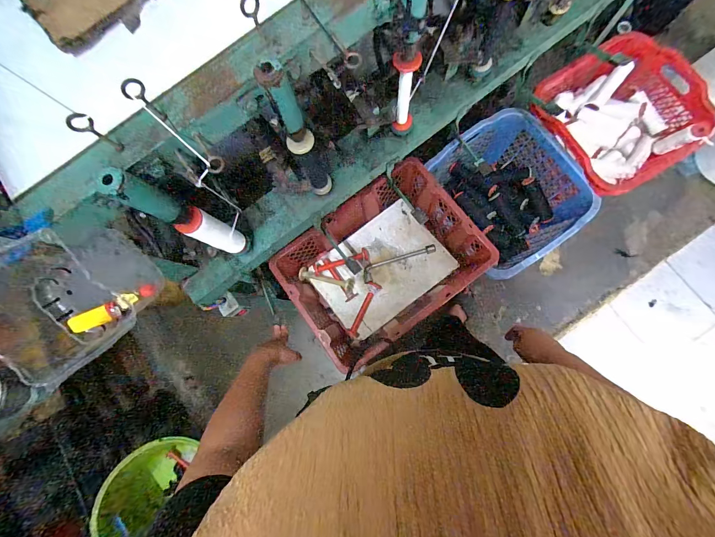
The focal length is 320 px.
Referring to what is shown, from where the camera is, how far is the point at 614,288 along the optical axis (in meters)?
1.23

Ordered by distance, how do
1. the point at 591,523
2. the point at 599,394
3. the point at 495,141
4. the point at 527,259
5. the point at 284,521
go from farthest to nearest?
1. the point at 495,141
2. the point at 527,259
3. the point at 599,394
4. the point at 284,521
5. the point at 591,523

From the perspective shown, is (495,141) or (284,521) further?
(495,141)

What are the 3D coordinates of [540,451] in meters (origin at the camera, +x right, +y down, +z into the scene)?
(0.111, 0.111, 0.194)

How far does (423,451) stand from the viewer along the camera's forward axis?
0.22 m

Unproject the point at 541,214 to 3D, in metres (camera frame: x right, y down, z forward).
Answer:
(0.578, -0.171, 1.002)

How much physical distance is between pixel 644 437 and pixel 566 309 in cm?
122.3

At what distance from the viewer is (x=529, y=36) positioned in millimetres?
642

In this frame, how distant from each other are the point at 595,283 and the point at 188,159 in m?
1.42

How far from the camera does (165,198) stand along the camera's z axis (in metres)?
0.39

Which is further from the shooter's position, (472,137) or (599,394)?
(472,137)

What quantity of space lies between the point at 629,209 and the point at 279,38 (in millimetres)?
1418

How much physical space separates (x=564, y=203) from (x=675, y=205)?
24.54 inches

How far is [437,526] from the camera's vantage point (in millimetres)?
178

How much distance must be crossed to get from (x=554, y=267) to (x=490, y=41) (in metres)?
0.93

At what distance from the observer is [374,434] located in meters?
0.23

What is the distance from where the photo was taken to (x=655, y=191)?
1.20 m

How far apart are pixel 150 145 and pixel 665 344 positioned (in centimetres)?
168.6

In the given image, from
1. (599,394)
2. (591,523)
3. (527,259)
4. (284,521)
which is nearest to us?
(591,523)

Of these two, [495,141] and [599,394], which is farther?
[495,141]

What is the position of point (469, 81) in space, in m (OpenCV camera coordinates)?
(0.227, -0.379, 0.643)

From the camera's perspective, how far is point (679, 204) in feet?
3.93

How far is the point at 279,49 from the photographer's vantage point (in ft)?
1.15
